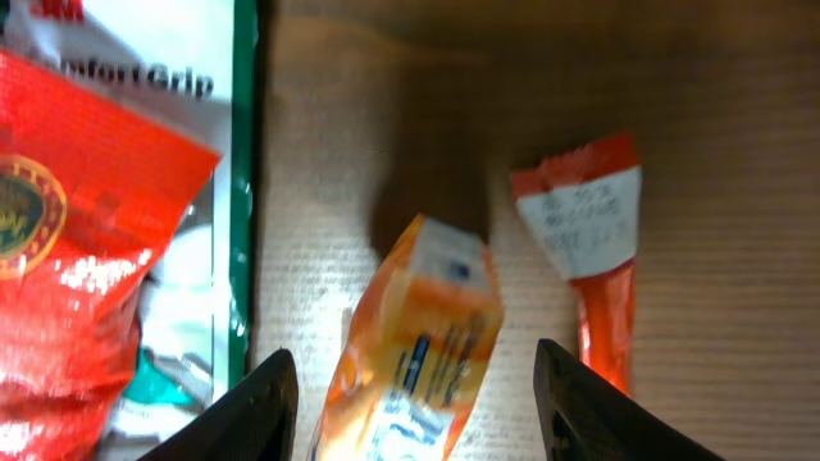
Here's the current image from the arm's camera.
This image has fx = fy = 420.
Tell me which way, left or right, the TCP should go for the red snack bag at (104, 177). Left
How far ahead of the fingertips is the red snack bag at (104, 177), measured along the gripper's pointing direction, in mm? About 17 millimeters
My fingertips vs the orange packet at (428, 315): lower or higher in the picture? Lower
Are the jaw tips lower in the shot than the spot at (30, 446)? No
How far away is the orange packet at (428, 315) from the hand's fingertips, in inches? About 0.9 inches
